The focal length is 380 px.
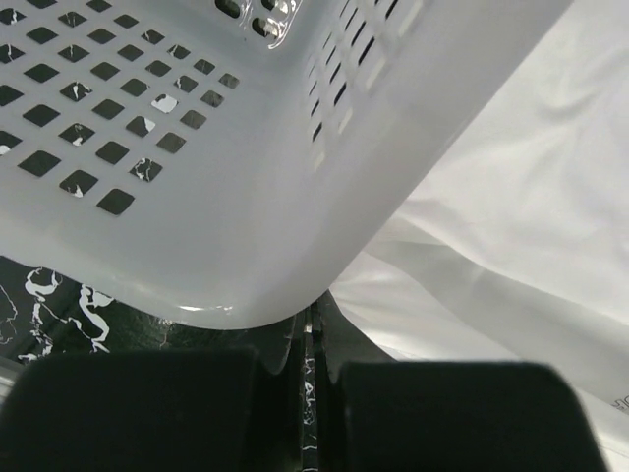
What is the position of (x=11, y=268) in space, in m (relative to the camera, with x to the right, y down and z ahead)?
(-0.214, 0.021, 0.266)

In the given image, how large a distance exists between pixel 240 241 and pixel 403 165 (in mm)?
52

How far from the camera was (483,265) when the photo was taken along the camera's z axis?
0.190m

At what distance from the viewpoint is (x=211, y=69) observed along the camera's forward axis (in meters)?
0.142

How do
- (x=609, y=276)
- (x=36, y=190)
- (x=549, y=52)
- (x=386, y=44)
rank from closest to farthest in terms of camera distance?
(x=386, y=44) → (x=36, y=190) → (x=549, y=52) → (x=609, y=276)

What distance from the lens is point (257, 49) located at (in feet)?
0.499

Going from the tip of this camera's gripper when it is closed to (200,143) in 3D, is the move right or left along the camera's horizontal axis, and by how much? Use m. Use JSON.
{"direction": "left", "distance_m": 0.035}

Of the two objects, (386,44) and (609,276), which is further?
(609,276)

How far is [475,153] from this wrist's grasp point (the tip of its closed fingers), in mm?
93

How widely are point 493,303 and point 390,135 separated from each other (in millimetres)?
183

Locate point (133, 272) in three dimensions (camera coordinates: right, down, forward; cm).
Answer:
(-4.5, 0.8, 9.4)

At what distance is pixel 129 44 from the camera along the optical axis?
0.130 metres

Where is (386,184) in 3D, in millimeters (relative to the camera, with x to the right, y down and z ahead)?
(13, -10, 72)

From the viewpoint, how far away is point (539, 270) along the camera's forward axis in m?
0.187

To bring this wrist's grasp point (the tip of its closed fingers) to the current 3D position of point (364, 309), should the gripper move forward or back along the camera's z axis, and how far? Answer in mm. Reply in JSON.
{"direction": "forward", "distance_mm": 78}

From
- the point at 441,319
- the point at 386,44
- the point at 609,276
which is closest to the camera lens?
the point at 386,44

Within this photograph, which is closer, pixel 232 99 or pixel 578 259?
pixel 232 99

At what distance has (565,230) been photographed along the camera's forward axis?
17.4cm

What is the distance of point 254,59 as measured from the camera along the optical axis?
0.498 ft

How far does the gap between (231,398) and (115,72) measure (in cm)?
12.7

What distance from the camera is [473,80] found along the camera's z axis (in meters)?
0.060

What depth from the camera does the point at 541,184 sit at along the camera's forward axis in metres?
0.169

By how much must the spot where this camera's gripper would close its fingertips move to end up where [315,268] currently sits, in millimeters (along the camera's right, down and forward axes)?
(2, -13, -64)

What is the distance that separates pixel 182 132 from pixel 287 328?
7.4 cm

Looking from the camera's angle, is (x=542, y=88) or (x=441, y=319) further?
(x=441, y=319)

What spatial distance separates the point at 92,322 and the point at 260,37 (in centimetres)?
24.6

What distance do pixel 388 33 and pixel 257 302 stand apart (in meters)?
0.064
